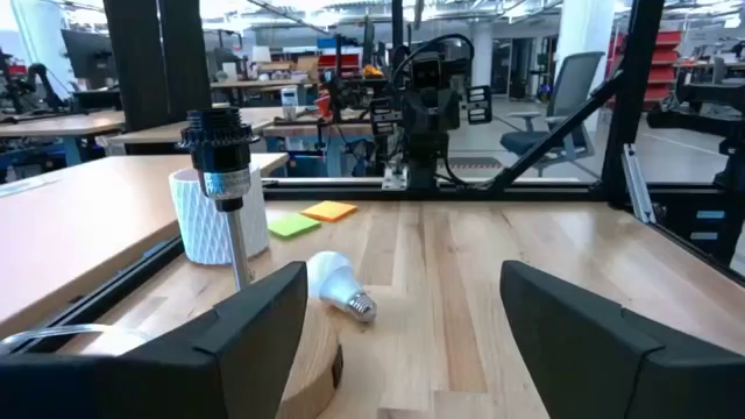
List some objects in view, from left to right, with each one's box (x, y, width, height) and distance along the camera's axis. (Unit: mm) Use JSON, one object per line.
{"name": "black computer monitor", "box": [62, 29, 56, 59], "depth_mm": 3544}
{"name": "white textured lampshade", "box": [169, 163, 100, 101], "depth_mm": 496}
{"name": "black computer monitor", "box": [214, 47, 27, 21], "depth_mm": 5025}
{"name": "white textured lampshade", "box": [251, 45, 20, 18], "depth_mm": 5109}
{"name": "green sticky note pad", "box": [268, 214, 52, 25], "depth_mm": 640}
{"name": "round wooden lamp base", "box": [276, 301, 67, 118], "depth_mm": 279}
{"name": "orange sticky note pad", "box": [301, 201, 56, 20], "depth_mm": 705}
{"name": "white light bulb", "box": [307, 251, 70, 71], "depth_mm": 406}
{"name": "gray office chair", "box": [501, 51, 103, 126], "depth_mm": 2705}

